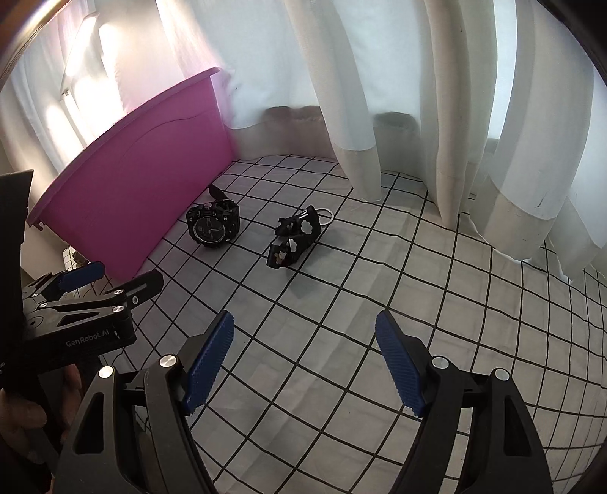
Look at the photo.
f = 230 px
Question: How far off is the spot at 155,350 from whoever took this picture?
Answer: 205 mm

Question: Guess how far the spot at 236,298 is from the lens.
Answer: 228 mm

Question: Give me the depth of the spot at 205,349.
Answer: 81 mm

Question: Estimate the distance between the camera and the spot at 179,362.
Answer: 70 mm

